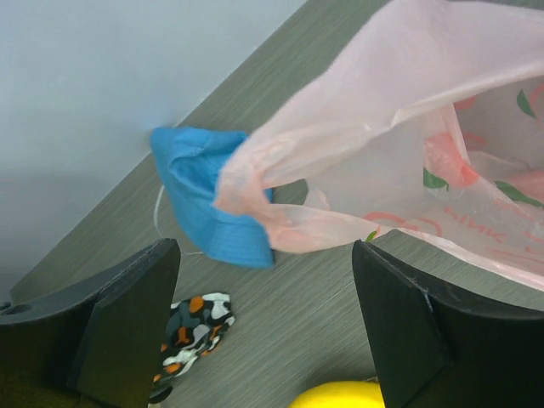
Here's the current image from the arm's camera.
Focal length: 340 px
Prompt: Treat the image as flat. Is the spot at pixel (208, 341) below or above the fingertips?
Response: In the image, the spot at pixel (208, 341) is below the fingertips.

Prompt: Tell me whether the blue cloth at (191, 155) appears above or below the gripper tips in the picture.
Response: In the picture, the blue cloth at (191, 155) is above the gripper tips.

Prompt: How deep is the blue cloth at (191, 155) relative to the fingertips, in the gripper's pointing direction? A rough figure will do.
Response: That'd be 26 cm.

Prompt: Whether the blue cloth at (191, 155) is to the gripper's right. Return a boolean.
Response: False

